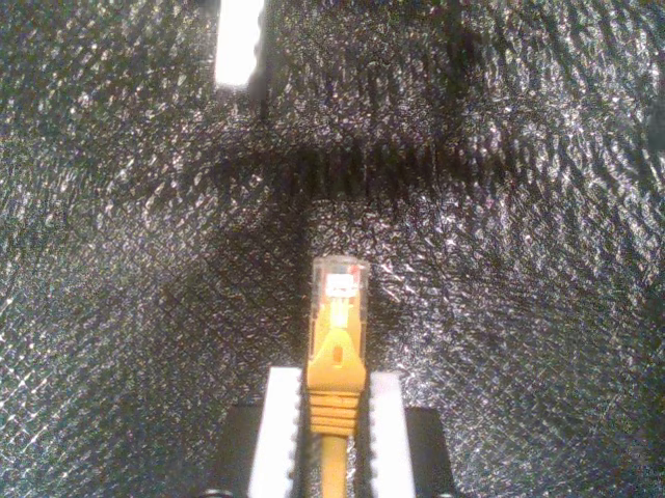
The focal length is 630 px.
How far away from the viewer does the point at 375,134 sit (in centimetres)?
36.3

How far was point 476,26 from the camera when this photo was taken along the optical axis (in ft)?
1.21

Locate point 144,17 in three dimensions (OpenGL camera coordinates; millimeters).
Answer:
(-111, 131, -362)

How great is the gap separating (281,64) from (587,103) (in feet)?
0.58

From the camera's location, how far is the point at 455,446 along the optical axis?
1.160ft

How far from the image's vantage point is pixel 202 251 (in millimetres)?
356

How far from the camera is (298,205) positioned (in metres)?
0.36

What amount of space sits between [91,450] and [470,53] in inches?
12.09

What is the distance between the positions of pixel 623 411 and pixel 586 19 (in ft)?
0.74

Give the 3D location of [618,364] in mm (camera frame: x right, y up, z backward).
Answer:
(158, -67, -361)

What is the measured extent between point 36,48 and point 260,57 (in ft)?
0.41

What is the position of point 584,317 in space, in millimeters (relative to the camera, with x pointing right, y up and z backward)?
(139, -41, -362)

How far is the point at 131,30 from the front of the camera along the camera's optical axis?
14.23 inches

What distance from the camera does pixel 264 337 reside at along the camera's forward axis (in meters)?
0.35

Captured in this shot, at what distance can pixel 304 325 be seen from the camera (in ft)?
1.16

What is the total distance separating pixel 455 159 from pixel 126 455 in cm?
24.6

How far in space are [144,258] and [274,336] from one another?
3.34 inches

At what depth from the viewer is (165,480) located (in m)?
0.35
